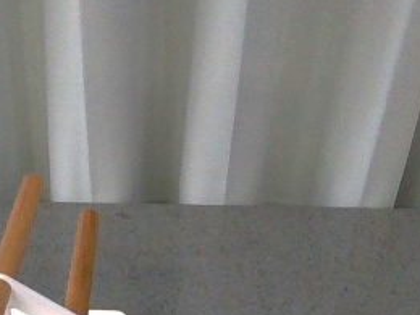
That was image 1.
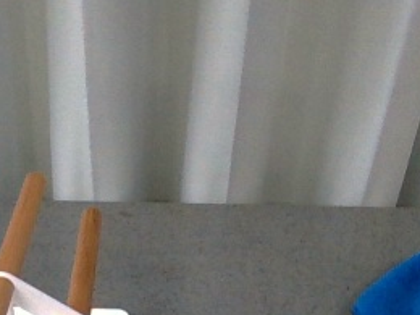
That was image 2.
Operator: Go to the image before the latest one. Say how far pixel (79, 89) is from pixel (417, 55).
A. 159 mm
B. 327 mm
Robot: B
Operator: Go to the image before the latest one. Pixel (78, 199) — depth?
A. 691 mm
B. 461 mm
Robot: A
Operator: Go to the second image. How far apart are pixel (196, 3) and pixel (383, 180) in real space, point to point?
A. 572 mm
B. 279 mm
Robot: B
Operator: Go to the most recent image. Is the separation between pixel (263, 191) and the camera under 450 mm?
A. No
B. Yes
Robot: A
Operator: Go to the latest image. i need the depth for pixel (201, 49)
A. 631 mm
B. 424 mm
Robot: A
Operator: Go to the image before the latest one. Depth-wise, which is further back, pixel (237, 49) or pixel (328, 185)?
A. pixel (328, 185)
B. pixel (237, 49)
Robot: A
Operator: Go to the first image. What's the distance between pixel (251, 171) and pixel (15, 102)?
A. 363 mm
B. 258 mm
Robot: B
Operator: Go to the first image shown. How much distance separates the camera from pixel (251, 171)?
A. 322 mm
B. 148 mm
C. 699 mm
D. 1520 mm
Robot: C
